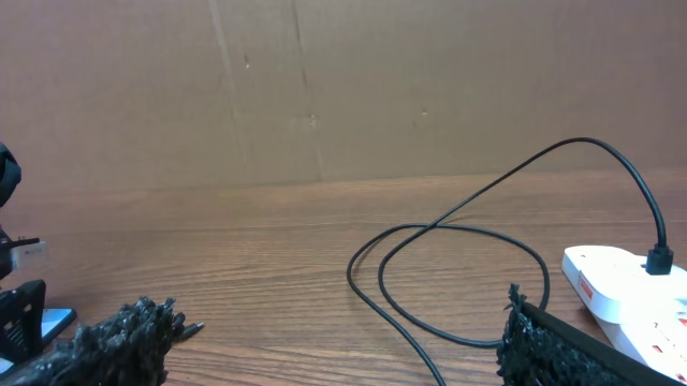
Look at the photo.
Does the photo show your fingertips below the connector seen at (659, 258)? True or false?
true
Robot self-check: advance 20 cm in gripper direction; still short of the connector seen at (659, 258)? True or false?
false
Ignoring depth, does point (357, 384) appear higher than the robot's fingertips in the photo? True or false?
false
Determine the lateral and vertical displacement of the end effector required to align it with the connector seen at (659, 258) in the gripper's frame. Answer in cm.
right 23.8, down 8.2
